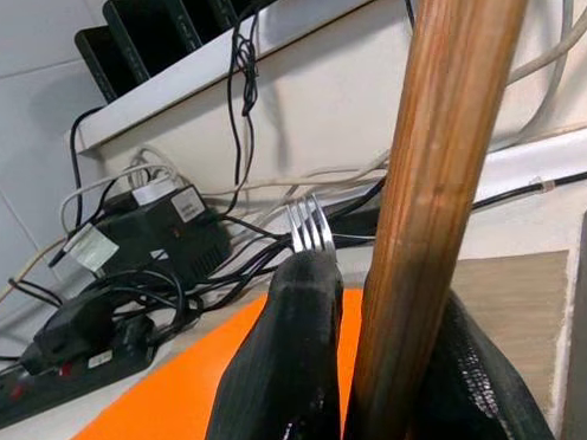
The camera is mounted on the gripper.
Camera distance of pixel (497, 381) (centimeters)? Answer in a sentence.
Pixel (497, 381) appears at a camera distance of 5.8 cm.
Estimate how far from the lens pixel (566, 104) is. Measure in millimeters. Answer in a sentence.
The camera sees pixel (566, 104) at a depth of 394 mm.
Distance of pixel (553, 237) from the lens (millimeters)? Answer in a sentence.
The distance from the camera to pixel (553, 237) is 335 mm.
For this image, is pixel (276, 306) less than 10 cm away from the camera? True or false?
True.
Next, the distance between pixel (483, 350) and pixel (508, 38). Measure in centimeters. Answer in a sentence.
Between pixel (483, 350) and pixel (508, 38), the distance is 3.9 cm.
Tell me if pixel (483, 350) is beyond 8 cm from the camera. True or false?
False.
